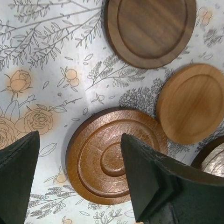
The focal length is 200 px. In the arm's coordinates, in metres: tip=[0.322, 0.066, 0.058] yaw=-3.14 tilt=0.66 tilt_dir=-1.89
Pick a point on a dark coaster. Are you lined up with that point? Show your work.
Dark coaster: at (150, 28)
Where the gripper would land if lowered straight down: (69, 122)
Error right in the image ≈ 0.072 m
Error up in the image ≈ 0.086 m
Image right, in the arm's axes = (cos(yaw), sin(yaw)) = (cos(-3.14), sin(-3.14)) = (-1.000, -0.002)
Image up, in the arm's axes = (-sin(yaw), cos(yaw)) = (0.002, -1.000)
Move = error right · image right + error up · image up = 0.072 · (-1.000, -0.002) + 0.086 · (0.002, -1.000) = (-0.072, -0.086) m
New position = tip + move = (0.322, 0.066) + (-0.072, -0.086) = (0.250, -0.020) m
Length of the move = √((-0.072)² + (-0.086)²) = 0.112 m
Lined up (within 0.02 m)? 0.112 ≥ 0.02, so no
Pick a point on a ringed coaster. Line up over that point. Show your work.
Ringed coaster: at (115, 154)
Where the gripper would land if lowered straight down: (69, 122)
Error right in the image ≈ 0.047 m
Error up in the image ≈ -0.037 m
Image right, in the arm's axes = (cos(yaw), sin(yaw)) = (cos(-3.14), sin(-3.14)) = (-1.000, -0.002)
Image up, in the arm's axes = (-sin(yaw), cos(yaw)) = (0.002, -1.000)
Move = error right · image right + error up · image up = 0.047 · (-1.000, -0.002) + (-0.037) · (0.002, -1.000) = (-0.047, 0.037) m
New position = tip + move = (0.322, 0.066) + (-0.047, 0.037) = (0.275, 0.103) m
Length of the move = √((-0.047)² + 0.037²) = 0.060 m
Already lined up (within 0.02 m)? 0.060 ≥ 0.02, so no
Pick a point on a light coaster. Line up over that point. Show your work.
Light coaster: at (192, 103)
Where the gripper would land if lowered straight down: (69, 122)
Error right in the image ≈ 0.132 m
Error up in the image ≈ 0.015 m
Image right, in the arm's axes = (cos(yaw), sin(yaw)) = (cos(-3.14), sin(-3.14)) = (-1.000, -0.002)
Image up, in the arm's axes = (-sin(yaw), cos(yaw)) = (0.002, -1.000)
Move = error right · image right + error up · image up = 0.132 · (-1.000, -0.002) + 0.015 · (0.002, -1.000) = (-0.132, -0.015) m
New position = tip + move = (0.322, 0.066) + (-0.132, -0.015) = (0.190, 0.051) m
Length of the move = √((-0.132)² + (-0.015)²) = 0.133 m
Already lined up (within 0.02 m)? 0.133 ≥ 0.02, so no
